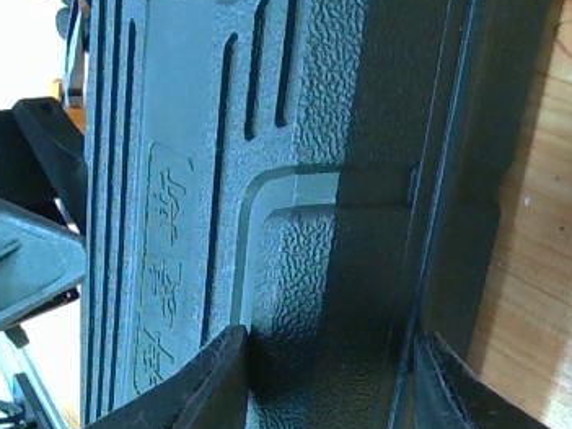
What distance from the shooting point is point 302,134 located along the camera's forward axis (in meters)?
0.123

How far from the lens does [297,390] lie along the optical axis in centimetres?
13.1

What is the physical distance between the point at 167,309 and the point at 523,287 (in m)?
0.098

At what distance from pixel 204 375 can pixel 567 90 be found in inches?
4.14

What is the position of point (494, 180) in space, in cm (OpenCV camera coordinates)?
(5.1, -0.8, 15.1)

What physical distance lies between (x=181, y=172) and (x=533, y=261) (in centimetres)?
9.4

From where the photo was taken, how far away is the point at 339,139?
11.9 centimetres

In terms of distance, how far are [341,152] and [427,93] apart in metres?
0.021

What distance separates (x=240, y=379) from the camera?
0.116 metres

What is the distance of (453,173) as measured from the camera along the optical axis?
0.427 feet

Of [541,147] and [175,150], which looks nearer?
[541,147]

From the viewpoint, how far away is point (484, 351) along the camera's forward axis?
16.9cm

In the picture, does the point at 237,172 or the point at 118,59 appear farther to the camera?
the point at 118,59

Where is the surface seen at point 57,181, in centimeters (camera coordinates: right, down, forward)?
(-10.8, -1.5, 32.0)

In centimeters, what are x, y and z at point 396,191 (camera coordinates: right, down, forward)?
(2.2, -0.5, 12.6)

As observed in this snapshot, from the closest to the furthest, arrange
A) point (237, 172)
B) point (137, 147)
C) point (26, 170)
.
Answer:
point (237, 172) < point (137, 147) < point (26, 170)

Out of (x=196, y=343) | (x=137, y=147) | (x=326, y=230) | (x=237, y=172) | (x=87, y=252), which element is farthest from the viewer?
(x=87, y=252)

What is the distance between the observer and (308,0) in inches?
4.72

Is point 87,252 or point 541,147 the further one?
point 87,252

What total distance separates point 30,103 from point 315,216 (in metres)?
0.255

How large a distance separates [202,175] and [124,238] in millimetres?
60

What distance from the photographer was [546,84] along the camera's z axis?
0.151 meters

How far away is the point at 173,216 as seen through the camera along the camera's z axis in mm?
177
